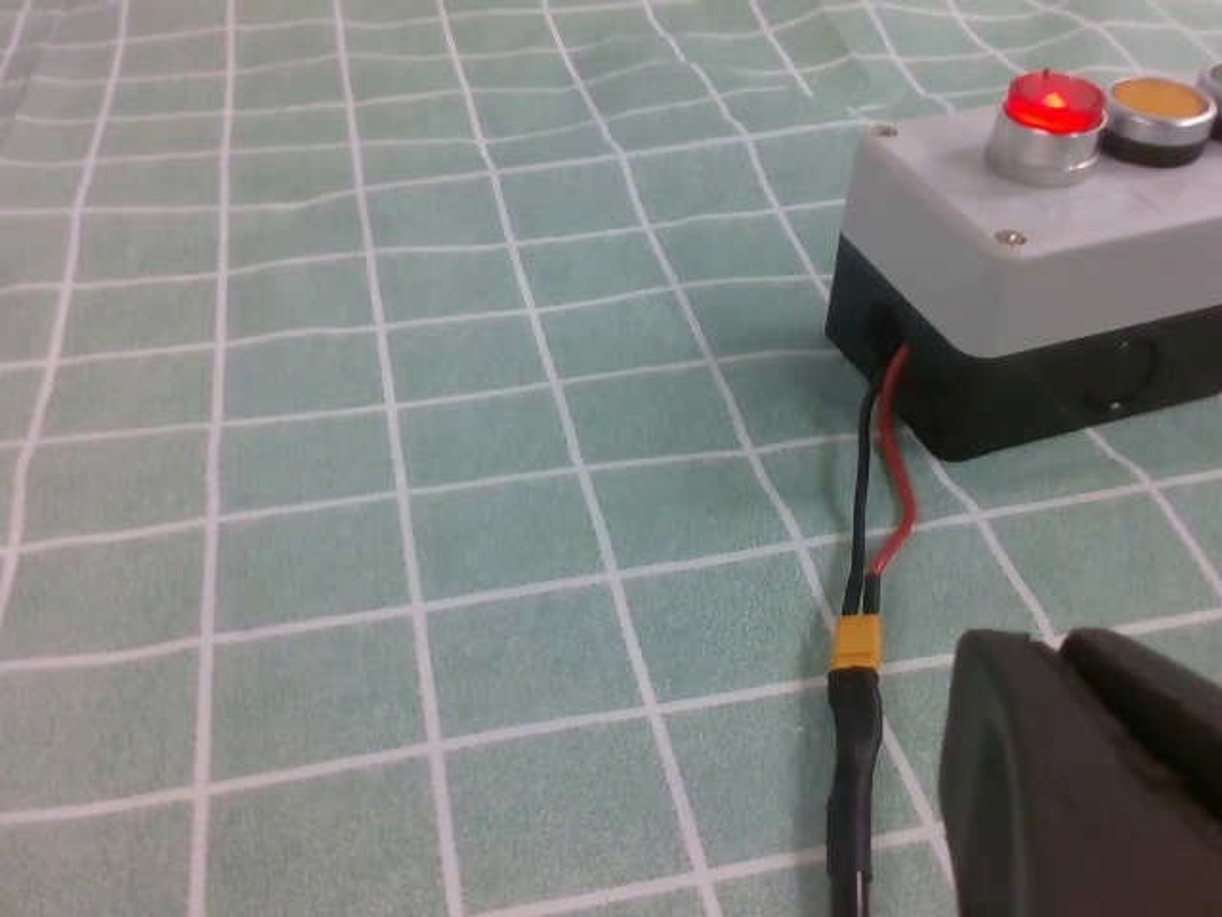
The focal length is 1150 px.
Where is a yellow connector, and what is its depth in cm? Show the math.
Position in the image: (860, 644)
Opposite edges: (833, 641), (881, 641)
Apparent size = 881 - 833 = 48 px
True size ~ 1.0 cm
Depth = focal length * true size / apparent size = 1150 * 1.0 / 48 = 24.0 cm
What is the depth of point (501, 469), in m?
0.312
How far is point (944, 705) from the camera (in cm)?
25.5
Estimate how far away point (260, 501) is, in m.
0.303
